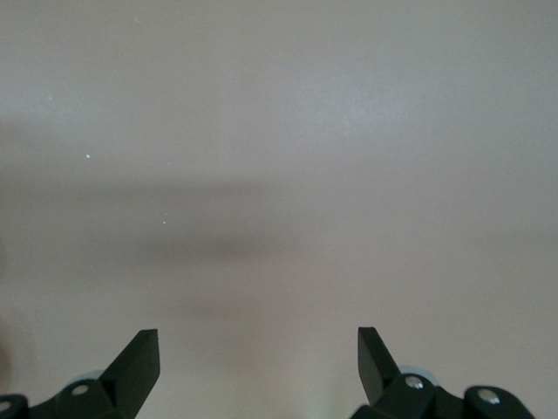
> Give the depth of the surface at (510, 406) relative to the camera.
The camera is 9.1 centimetres from the surface at (510, 406).
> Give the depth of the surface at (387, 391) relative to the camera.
The camera is 10.3 centimetres from the surface at (387, 391).
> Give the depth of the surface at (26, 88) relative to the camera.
The camera is 51.7 centimetres from the surface at (26, 88).
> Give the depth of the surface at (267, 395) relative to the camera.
The camera is 62.0 centimetres from the surface at (267, 395).
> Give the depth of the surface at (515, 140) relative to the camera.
The camera is 51.4 centimetres from the surface at (515, 140).
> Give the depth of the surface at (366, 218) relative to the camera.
The camera is 54.6 centimetres from the surface at (366, 218).
